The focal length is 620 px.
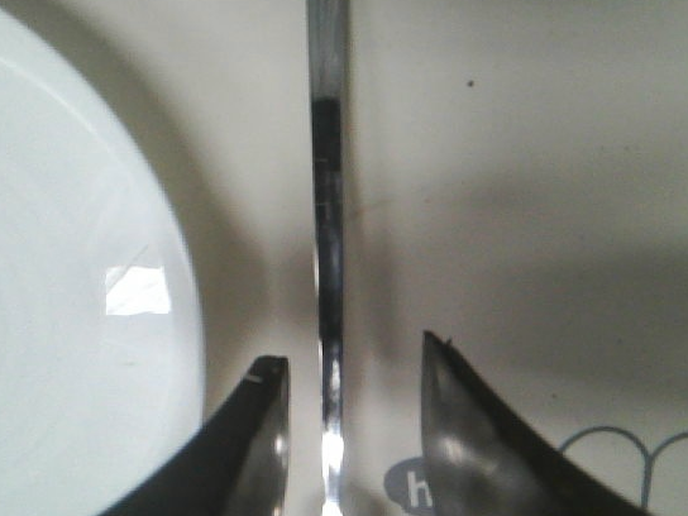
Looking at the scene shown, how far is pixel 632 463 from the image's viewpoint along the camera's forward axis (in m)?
0.161

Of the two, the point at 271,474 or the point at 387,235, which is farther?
the point at 387,235

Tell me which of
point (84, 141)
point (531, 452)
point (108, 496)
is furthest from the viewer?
point (108, 496)

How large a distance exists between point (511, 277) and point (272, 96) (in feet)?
0.245

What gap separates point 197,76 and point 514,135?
79 mm

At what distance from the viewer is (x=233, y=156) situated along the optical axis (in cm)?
15.7

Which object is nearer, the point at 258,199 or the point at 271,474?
the point at 271,474

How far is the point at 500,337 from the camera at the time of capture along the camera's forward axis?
15.9 centimetres

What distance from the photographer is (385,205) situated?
15.6 cm

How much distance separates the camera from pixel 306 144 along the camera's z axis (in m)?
0.155

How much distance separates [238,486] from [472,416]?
34 mm

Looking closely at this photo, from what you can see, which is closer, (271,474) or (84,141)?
(271,474)

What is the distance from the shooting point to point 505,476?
7.4 centimetres

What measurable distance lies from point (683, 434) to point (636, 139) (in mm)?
74

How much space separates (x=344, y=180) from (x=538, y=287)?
2.17 inches

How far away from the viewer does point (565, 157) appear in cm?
14.9

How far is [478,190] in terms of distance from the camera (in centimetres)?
15.3

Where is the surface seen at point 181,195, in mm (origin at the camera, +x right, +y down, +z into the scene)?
(-42, -16, 161)

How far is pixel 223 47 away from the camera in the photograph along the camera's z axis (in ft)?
0.500

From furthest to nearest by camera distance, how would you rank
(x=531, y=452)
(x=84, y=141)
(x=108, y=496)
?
(x=108, y=496)
(x=84, y=141)
(x=531, y=452)

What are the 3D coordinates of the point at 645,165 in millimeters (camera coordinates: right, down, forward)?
(71, -22, 147)

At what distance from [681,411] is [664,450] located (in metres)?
0.011

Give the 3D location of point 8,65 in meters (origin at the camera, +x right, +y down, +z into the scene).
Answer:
(-0.079, -0.045, 0.146)
